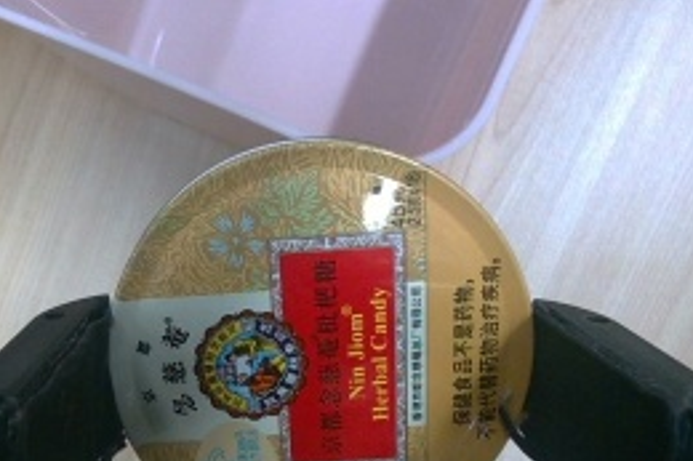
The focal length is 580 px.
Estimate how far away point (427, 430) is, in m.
0.093
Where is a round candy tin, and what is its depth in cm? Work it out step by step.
Position in the image: (321, 331)
Endpoints: (113, 346), (529, 346)
Size in the image = 529 - 113 = 416 px
Physical size ≈ 6.6 cm
Distance = focal length * physical size / size in the image = 580 * 6.6 / 416 = 9.2 cm
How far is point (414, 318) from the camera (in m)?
0.089
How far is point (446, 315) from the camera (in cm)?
8.9
